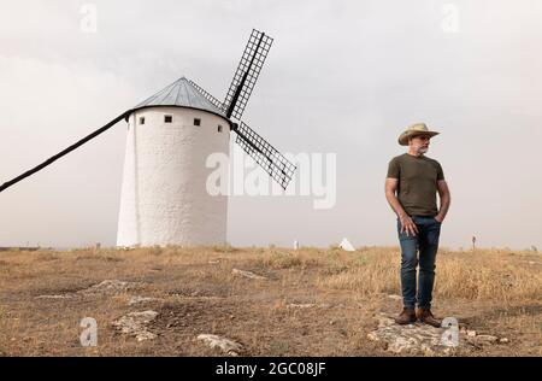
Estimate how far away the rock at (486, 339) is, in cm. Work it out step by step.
Endpoints: (476, 338), (498, 339)
Physical span ≈ 25.8 cm
Span in the image = sqrt((498 - 476)^2 + (339 - 338)^2) = 22 px
Focal length ≈ 440 px
Distance from the camera = focal length * physical span / span in the image = 440 * 25.8 / 22 = 516.0 cm
